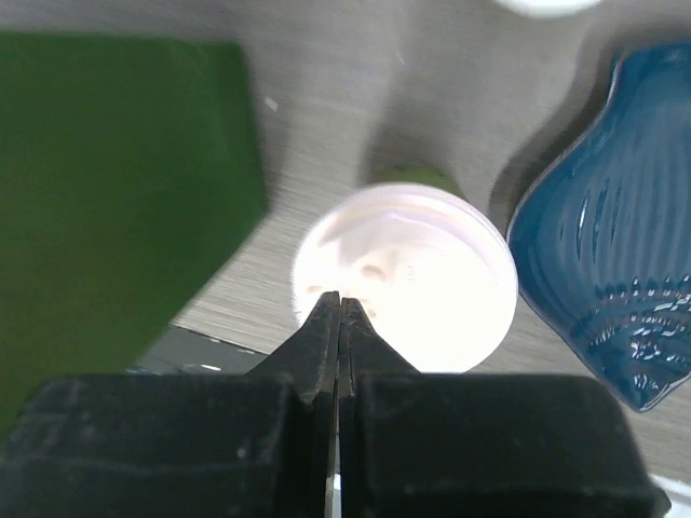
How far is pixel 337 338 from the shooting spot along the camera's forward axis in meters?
0.10

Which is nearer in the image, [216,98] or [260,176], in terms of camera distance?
[216,98]

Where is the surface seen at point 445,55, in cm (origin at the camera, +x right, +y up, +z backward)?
(5.5, 11.3, -23.4)

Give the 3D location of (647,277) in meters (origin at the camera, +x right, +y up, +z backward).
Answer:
(0.180, -0.012, -0.251)

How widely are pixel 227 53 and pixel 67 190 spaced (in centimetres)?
13.8

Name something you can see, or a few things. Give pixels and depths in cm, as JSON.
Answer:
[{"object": "blue dish", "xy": [605, 291], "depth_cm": 25.7}]

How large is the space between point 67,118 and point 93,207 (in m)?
0.03

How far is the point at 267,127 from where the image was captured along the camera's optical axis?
26.8cm

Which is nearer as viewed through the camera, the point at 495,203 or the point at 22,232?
the point at 22,232

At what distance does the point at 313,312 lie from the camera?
126mm

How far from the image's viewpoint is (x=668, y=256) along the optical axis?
24.5 cm

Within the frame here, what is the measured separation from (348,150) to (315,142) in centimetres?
2.1

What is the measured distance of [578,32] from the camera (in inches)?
8.62

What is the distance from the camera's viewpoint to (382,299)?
6.29 inches

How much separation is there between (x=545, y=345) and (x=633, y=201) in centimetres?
11.3

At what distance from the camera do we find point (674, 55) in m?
0.19

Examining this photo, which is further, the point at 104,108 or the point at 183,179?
the point at 183,179

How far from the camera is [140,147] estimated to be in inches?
6.44
